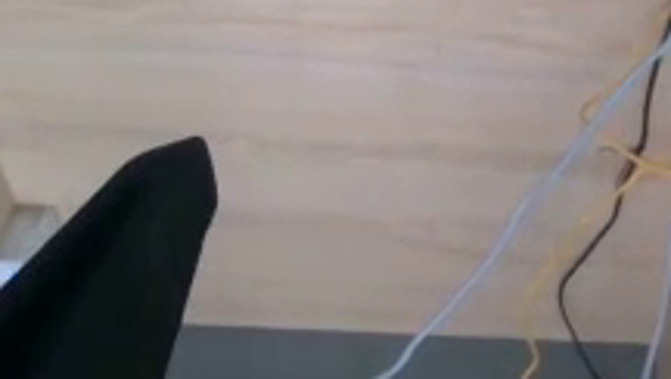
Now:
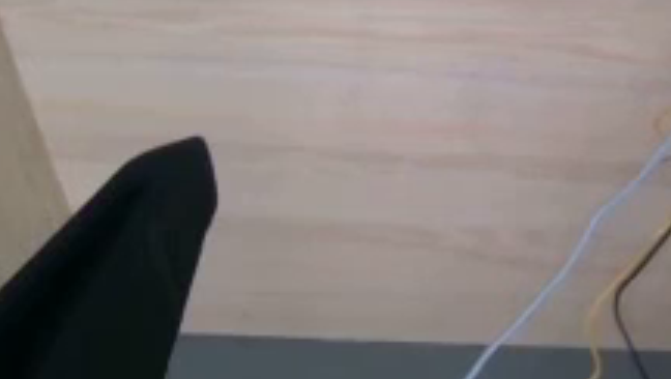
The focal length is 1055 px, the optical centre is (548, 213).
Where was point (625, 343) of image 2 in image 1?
[569, 334]
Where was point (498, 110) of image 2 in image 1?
[431, 99]
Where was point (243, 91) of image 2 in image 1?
[177, 78]
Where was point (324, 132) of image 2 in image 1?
[260, 119]
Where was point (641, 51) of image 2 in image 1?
[570, 40]
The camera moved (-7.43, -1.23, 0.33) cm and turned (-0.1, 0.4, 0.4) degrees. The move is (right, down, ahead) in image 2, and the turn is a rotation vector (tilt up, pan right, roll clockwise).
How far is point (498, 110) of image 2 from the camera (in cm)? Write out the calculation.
In image 1: (431, 99)
Lens distortion: small
Without the rotation = (431, 99) rotated by (0.1, -0.4, -0.4) degrees = (423, 98)
Disparity in x = 423 - 498 = -75 px
Pixels from centre = 423 - 548 = -125 px
Depth = (focal length × move right - pixels from centre × move ahead) / disparity = (1055 × (-7.43) - (-125) × 0.33) / (-75) = (-7838.65 - (-41.25)) / (-75) = -7797.4 / (-75) = 104.0 cm
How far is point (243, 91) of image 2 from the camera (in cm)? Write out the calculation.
In image 1: (177, 78)
Lens distortion: small
Without the rotation = (177, 78) rotated by (0.1, -0.4, -0.4) degrees = (168, 78)
Disparity in x = 168 - 243 = -75 px
Pixels from centre = 168 - 548 = -380 px
Depth = (focal length × move right - pixels from centre × move ahead) / disparity = (1055 × (-7.43) - (-380) × 0.33) / (-75) = (-7838.65 - (-125.4)) / (-75) = -7713.25 / (-75) = 102.8 cm
